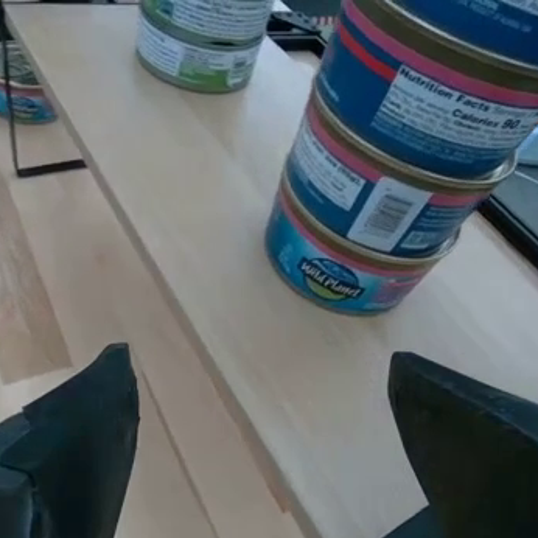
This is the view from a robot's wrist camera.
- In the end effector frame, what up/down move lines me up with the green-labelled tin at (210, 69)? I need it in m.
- 0.071 meters up
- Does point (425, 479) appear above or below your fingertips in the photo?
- below
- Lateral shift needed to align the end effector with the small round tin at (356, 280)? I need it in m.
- 0.046 meters to the right
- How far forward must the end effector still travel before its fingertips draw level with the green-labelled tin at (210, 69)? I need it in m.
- approx. 0.254 meters
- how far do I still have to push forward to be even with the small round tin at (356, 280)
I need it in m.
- approx. 0.107 meters
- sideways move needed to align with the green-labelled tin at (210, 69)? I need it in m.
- 0.019 meters to the left
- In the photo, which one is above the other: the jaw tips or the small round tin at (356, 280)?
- the small round tin at (356, 280)
